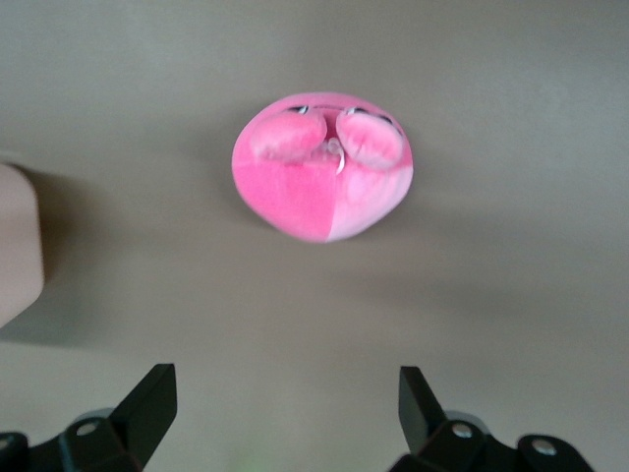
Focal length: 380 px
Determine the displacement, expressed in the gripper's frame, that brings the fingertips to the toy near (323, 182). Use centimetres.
1.8 to the right, 8.7 up, 17.1 forward
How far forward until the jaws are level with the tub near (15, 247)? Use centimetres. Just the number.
26.9
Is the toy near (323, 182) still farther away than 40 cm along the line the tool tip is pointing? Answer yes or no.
No
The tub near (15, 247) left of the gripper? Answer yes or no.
Yes
